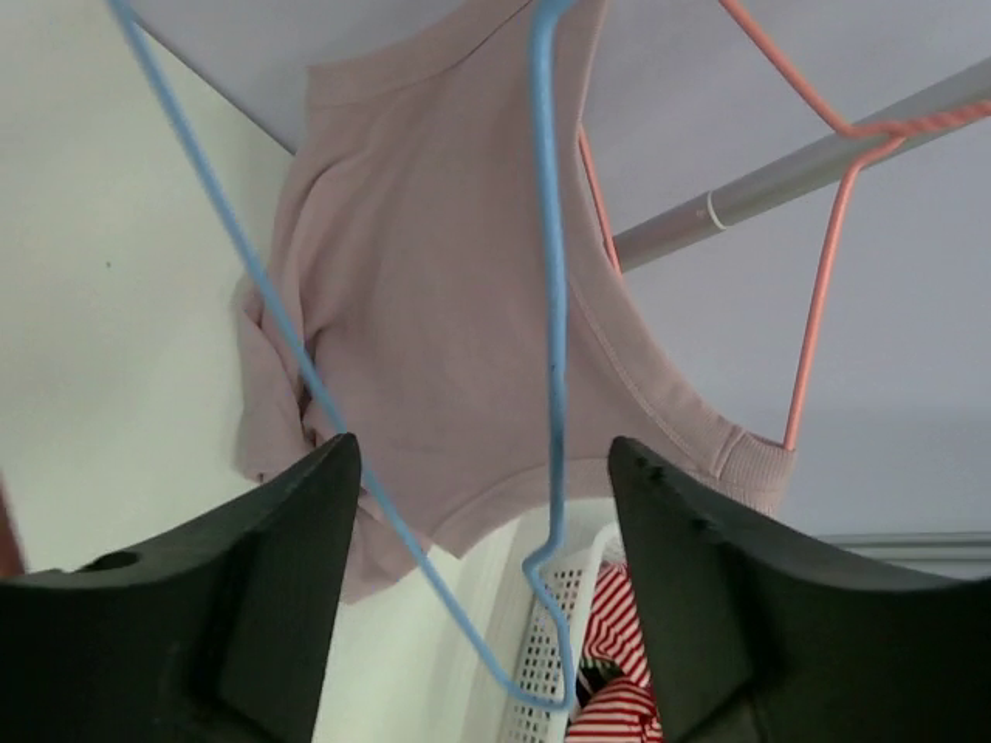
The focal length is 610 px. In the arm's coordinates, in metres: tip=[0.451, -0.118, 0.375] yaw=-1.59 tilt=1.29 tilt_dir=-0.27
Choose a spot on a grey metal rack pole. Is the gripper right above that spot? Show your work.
Grey metal rack pole: pixel (813, 166)
Going straight down, the gripper lands at: (132, 530)
Error right in the picture ≈ 0.156 m
Error up in the picture ≈ 0.149 m
Picture right, in the arm's axes = (cos(yaw), sin(yaw)) = (cos(-1.59), sin(-1.59)) = (-0.019, -1.000)
Picture up, in the arm's axes = (-sin(yaw), cos(yaw)) = (1.000, -0.019)
Move = error right * picture right + error up * picture up = 0.156 * (-0.019, -1.000) + 0.149 * (1.000, -0.019) = (0.146, -0.159) m
New position = tip + move = (0.451, -0.118) + (0.146, -0.159) = (0.597, -0.277) m
Distance to move = sqrt(0.146^2 + (-0.159)^2) = 0.216 m
Lined up (within 0.02 m)? 0.216 >= 0.02, so no
